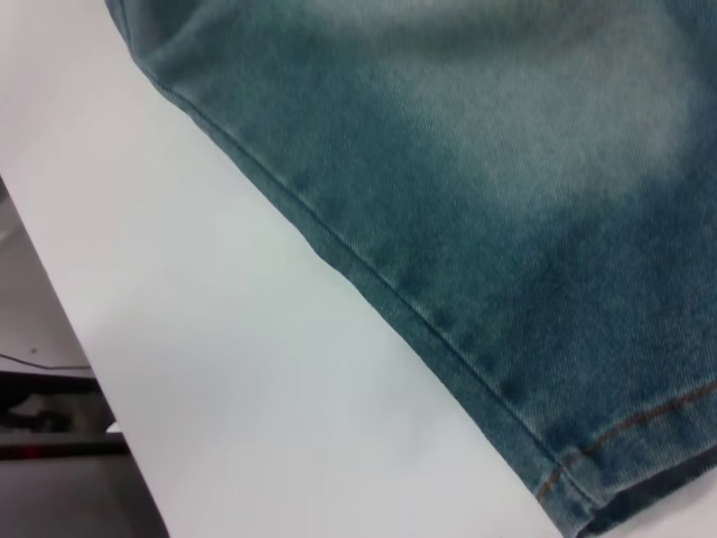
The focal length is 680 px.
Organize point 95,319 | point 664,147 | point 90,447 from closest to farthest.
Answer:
1. point 664,147
2. point 95,319
3. point 90,447

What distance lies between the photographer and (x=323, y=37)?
11.39 inches

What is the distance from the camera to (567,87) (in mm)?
246

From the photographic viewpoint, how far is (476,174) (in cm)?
25.5

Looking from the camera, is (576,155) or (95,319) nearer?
(576,155)

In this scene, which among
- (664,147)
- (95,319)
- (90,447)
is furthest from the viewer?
(90,447)

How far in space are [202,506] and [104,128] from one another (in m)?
0.192

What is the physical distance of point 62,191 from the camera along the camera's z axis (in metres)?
0.349

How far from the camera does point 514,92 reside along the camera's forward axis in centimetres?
25.3

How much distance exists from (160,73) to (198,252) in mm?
83

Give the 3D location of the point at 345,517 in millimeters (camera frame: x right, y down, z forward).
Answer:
(-7, 92, 254)

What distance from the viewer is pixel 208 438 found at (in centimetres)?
28.5

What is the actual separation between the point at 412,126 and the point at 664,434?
14.3 centimetres

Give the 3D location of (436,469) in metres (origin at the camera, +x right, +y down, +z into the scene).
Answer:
(0.025, 0.071, 0.244)

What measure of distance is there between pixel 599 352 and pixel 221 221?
16.9cm

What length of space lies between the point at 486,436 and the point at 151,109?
0.223 m

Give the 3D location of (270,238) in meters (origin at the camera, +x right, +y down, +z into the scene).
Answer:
(-0.041, -0.014, 0.292)

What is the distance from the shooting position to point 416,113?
26.8 cm

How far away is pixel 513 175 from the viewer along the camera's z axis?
250 mm

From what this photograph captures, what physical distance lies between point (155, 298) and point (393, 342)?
12.0 cm

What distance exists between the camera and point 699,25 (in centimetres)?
22.8
